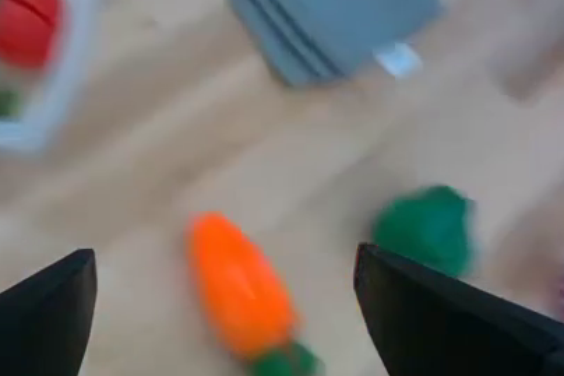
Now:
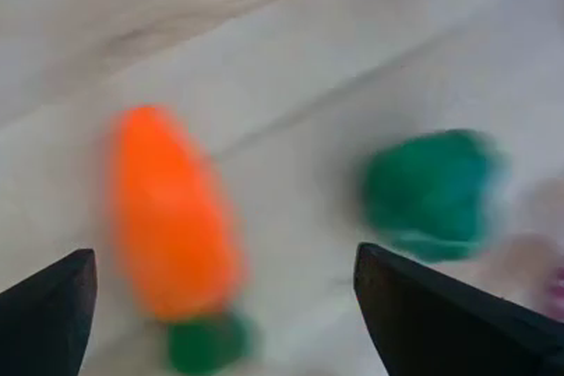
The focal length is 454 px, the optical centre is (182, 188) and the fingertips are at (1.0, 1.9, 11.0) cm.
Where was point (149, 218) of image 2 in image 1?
[223, 284]
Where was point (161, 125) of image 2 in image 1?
[218, 223]
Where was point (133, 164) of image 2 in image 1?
[206, 251]
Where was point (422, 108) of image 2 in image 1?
[403, 175]
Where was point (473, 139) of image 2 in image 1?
[450, 188]
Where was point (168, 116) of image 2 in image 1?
[222, 217]
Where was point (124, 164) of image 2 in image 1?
[200, 252]
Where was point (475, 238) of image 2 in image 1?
[465, 259]
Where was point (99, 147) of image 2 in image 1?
[178, 245]
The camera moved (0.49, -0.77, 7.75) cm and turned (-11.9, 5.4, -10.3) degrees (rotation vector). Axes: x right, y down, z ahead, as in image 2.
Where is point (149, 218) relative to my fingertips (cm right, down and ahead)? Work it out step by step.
Same point in image 1: (223, 284)
Lens distortion: small
Without the rotation = (223, 284) rotated by (11.9, -5.4, 10.3) degrees = (171, 190)
Parallax in y = 190 - 218 = -28 px
Pixels from centre = 190 - 188 = 2 px
Depth = (focal length · move down - pixels from centre · move ahead) / parallax = (454 · (-0.77) - 2 · 7.75) / (-28) = (-349.58 - 15.5) / (-28) = -365.08 / (-28) = 13.0 cm
Right of the camera = (x - centre x) · depth / focal length = (149 - 182) · 13.0 / 454 = -0.9 cm
Down from the camera = (y - centre y) · depth / focal length = (218 - 188) · 13.0 / 454 = 0.9 cm
Offset = (right, down, depth) - fingertips = (-0.9, 0.9, 13.0) - (1.0, 1.9, 11.0) = (-1.9, -1.0, 2.0) cm
Would the fingertips close on that exact spot? no
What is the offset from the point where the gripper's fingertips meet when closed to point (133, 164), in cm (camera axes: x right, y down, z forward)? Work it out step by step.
Same point in image 1: (206, 251)
Lens distortion: small
Without the rotation = (206, 251) rotated by (11.9, -5.4, 10.3) degrees = (160, 156)
Parallax in x = 160 - 133 = 27 px
Pixels from centre = 160 - 182 = -22 px
Depth = (focal length · move right - pixels from centre · move ahead) / parallax = (454 · 0.49 - (-22) · 7.75) / 27 = (222.46 - (-170.5)) / 27 = 392.96 / 27 = 14.6 cm
Right of the camera = (x - centre x) · depth / focal length = (133 - 182) · 14.6 / 454 = -1.6 cm
Down from the camera = (y - centre y) · depth / focal length = (164 - 188) · 14.6 / 454 = -0.8 cm
Offset = (right, down, depth) - fingertips = (-1.6, -0.8, 14.6) - (1.0, 1.9, 11.0) = (-2.6, -2.7, 3.6) cm
Would the fingertips close on that exact spot? no
